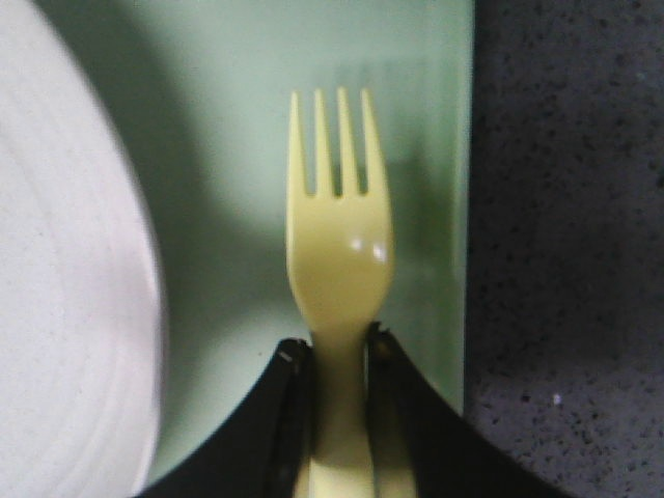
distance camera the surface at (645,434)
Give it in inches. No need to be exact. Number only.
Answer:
6
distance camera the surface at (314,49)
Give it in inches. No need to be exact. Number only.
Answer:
5
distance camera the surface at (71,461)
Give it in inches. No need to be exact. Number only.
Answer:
6
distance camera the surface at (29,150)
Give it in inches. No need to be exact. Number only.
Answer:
5
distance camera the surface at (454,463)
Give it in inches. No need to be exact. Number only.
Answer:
3
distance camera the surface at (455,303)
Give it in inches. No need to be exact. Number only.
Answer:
6
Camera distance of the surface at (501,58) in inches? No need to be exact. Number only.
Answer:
5
